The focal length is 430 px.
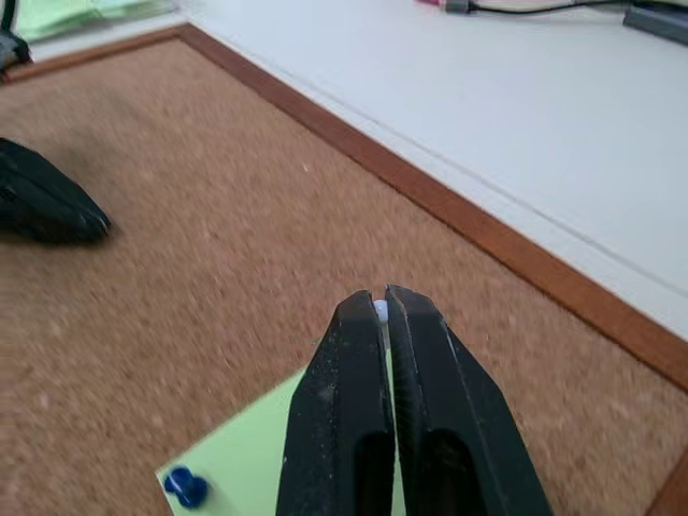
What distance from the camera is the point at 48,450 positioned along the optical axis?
0.115m

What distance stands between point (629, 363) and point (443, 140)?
0.154m

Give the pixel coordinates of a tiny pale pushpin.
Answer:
(378, 312)

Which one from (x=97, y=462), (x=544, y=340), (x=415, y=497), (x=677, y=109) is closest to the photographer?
(x=415, y=497)

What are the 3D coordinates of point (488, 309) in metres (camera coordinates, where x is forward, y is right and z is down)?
(0.148, 0.053, 0.018)

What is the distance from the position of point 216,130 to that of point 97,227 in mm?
87

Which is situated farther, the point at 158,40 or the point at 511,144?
the point at 158,40

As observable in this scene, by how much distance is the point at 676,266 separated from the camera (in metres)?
0.184

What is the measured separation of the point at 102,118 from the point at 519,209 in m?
0.228

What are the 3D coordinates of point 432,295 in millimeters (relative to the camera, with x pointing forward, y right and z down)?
(152, 34, 13)

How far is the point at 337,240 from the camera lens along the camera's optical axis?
169mm

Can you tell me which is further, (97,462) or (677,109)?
(677,109)

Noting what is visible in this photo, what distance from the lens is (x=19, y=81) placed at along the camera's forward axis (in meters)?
0.265

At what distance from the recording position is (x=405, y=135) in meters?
0.246

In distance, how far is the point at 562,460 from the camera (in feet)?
0.375

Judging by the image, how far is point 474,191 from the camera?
213 mm

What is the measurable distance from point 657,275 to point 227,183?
19.4cm

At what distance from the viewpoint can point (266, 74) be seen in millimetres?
272
